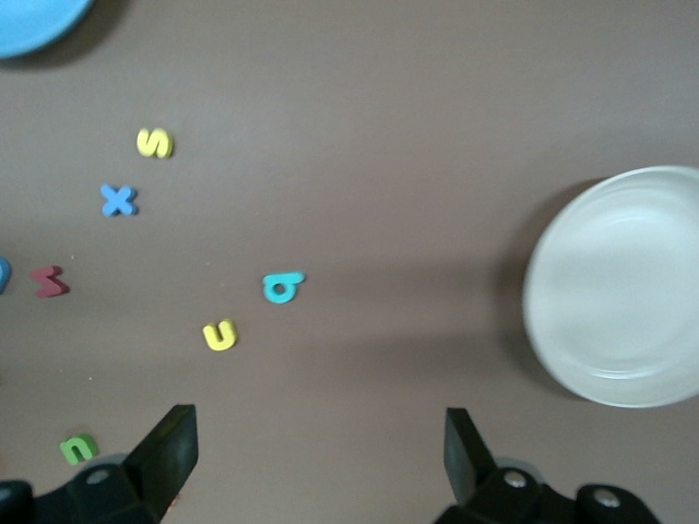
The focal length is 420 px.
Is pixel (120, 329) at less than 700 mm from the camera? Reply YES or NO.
YES
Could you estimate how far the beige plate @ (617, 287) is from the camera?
Its depth is about 354 mm.
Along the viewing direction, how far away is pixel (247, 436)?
About 381 mm from the camera.
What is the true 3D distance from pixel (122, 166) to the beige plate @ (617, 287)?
Roughly 423 mm.
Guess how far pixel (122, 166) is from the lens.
About 341 mm.
